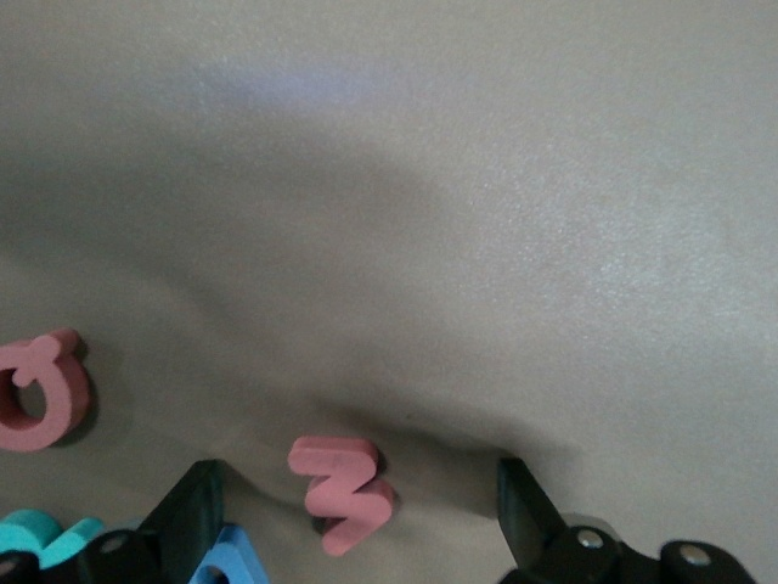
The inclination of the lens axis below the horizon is 81 degrees.
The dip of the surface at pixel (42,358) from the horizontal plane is 3 degrees.
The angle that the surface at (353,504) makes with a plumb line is 89 degrees.
